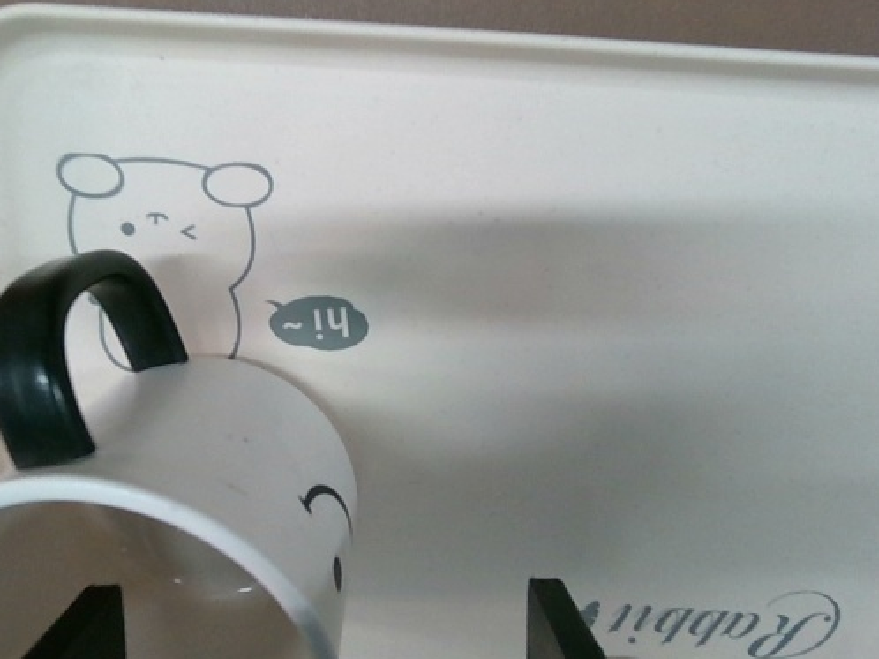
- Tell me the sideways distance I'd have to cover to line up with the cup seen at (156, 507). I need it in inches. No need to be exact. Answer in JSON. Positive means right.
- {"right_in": -1}
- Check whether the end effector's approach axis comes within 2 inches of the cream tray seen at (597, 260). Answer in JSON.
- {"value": false}
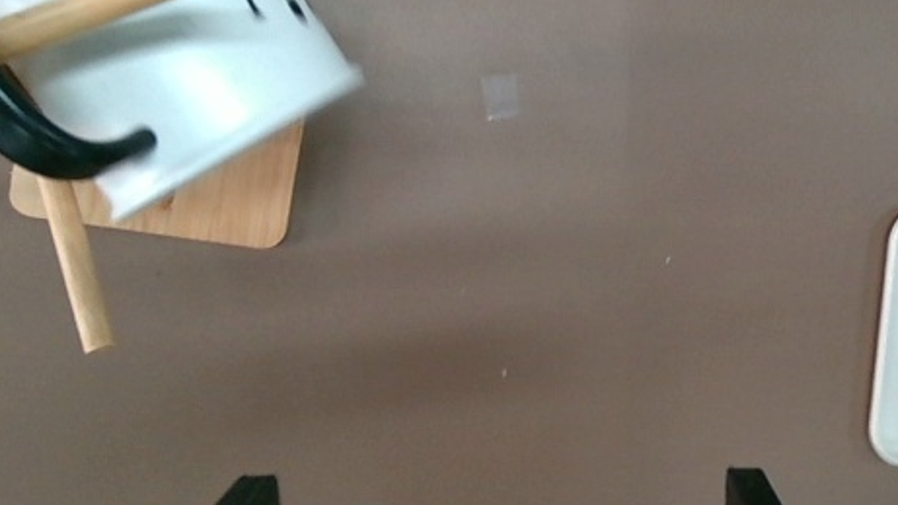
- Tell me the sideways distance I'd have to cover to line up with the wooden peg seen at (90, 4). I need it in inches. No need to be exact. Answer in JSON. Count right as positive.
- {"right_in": -4}
